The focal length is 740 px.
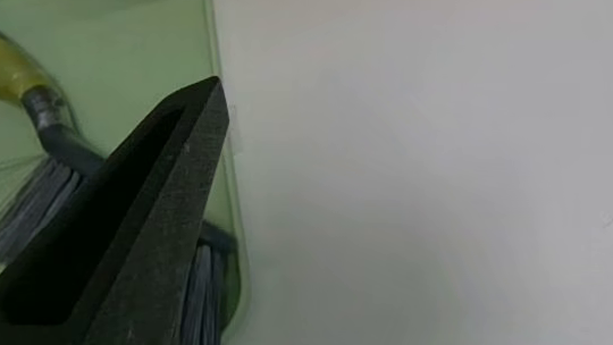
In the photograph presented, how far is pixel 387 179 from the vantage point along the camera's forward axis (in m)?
0.409

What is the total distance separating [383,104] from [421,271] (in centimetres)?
10.0

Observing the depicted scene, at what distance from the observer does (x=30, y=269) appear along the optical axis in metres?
0.084

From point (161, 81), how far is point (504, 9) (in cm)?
21.2

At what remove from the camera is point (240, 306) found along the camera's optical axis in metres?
0.411

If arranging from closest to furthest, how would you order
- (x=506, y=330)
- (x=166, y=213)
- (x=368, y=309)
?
1. (x=166, y=213)
2. (x=506, y=330)
3. (x=368, y=309)

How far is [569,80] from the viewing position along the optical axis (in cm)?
39.6

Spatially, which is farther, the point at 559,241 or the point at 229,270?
the point at 229,270

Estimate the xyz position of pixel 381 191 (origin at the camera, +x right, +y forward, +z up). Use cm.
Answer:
(4.3, 40.9, -1.0)

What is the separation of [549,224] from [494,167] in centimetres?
4.4

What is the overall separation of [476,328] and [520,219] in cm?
6.1

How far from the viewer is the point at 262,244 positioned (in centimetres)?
41.9

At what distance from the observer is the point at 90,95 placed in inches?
18.83

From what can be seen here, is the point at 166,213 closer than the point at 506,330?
Yes

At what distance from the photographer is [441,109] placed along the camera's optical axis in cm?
41.2

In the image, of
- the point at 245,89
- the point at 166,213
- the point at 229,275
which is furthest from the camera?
the point at 245,89

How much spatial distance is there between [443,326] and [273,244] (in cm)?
10.4

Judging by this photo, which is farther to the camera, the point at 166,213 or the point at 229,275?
the point at 229,275

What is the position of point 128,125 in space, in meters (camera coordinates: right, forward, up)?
(-0.103, 0.463, 0.029)

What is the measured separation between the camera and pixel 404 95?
42.2cm

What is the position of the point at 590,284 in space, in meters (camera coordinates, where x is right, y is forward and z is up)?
(0.145, 0.360, -0.058)

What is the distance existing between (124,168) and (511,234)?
0.313 m

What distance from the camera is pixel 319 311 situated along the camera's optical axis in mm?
398
